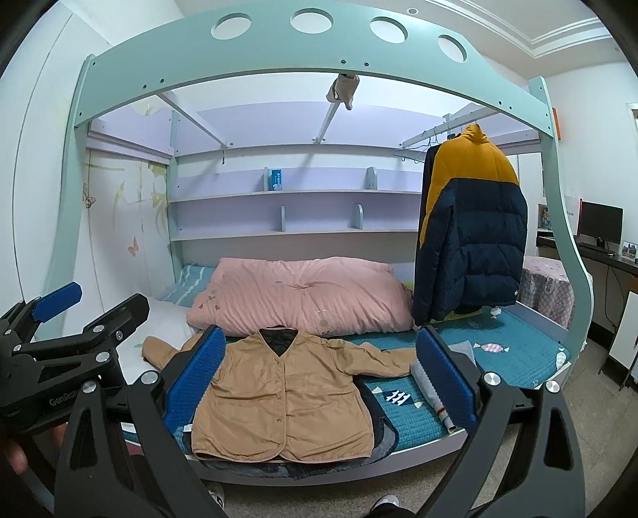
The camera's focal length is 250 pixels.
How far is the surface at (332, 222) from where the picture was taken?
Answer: About 147.6 centimetres
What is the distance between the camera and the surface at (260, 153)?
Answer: About 138.2 centimetres
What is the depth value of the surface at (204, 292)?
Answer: About 99.5 centimetres
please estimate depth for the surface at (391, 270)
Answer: About 132.3 centimetres
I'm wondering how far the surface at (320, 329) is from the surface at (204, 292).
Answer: About 53.3 centimetres
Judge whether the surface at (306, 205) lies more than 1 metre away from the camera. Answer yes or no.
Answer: Yes
